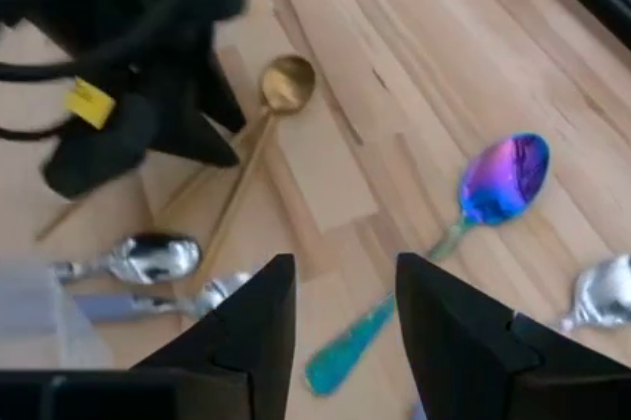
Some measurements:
How far to the side of the end effector does the iridescent spoon at pixel (503,180) lie (cm)?
right 10.7
offset fingertips→the silver spoon at pixel (621,286), gripper frame, all three axes
Report lengths in cm.
right 16.1; down 8.5; forward 12.8
Project the fingertip-to-iridescent spoon at pixel (503,180) vector onto the approach axis: how long is it (cm)? Just the number.
17.6
